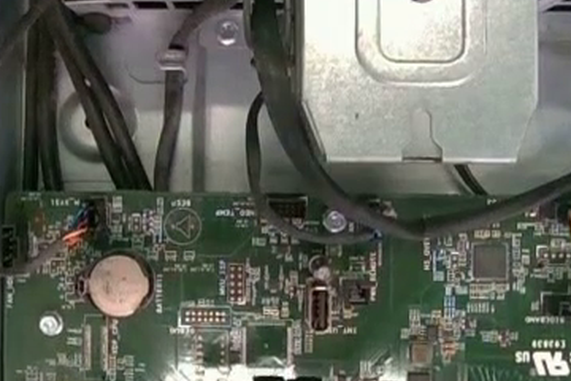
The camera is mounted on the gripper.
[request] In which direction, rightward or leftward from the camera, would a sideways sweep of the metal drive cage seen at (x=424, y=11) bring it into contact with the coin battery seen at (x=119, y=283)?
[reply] Leftward.
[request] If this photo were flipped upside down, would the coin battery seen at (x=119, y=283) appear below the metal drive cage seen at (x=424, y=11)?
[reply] No.
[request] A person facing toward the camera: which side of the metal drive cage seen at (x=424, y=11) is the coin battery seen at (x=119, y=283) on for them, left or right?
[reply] Right.
